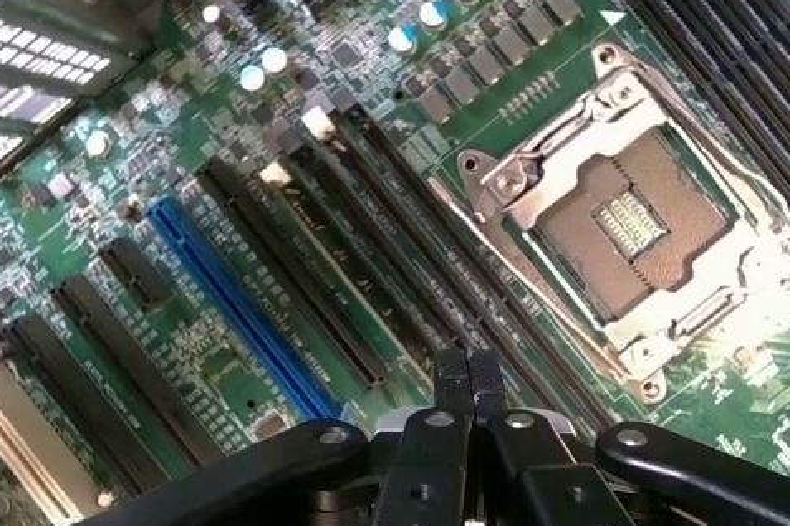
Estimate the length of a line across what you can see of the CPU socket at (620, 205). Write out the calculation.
Real size ~ 8.5 cm
Opposite edges: (550, 124), (723, 323)
Size in the image = sqrt((723 - 550)**2 + (323 - 124)**2) = 264 px
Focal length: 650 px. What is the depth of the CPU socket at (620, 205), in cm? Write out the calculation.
Depth = focal length * real size / size in the image = 650 * 8.5 / 264 = 20.9 cm
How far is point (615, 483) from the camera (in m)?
0.099
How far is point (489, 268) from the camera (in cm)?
20.9
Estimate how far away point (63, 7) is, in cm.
17.1
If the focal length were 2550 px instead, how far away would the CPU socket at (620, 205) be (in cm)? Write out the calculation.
Depth = focal length * real size / size in the image = 2550 * 8.5 / 264 = 82.1 cm
